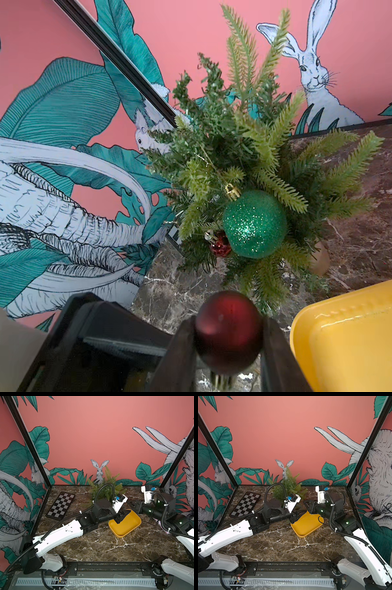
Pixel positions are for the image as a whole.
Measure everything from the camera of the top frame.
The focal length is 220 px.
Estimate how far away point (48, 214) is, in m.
0.600
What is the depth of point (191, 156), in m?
0.208
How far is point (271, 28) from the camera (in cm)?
46.7
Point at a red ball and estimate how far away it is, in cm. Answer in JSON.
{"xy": [228, 325], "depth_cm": 7.8}
